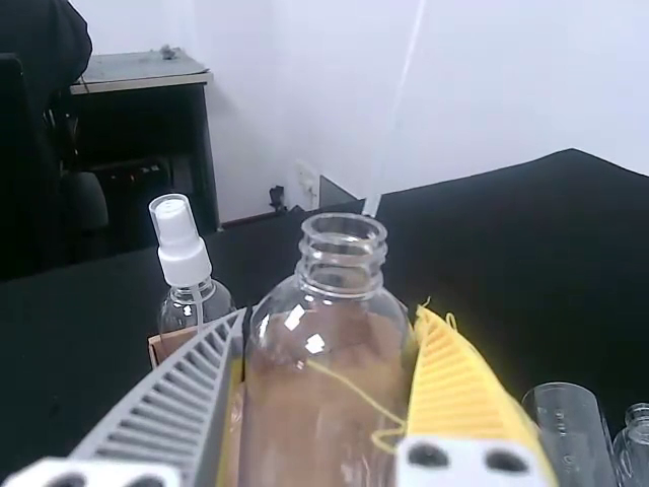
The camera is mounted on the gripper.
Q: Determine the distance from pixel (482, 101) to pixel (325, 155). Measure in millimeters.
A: ~600 millimeters
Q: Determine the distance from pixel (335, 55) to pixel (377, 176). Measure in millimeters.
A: ~348 millimeters
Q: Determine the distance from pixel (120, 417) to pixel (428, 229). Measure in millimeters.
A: ~492 millimeters
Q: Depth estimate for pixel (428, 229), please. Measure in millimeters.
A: ~543 millimeters
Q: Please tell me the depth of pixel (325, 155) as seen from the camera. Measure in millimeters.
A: ~1407 millimeters
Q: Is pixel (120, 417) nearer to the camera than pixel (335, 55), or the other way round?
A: pixel (120, 417)
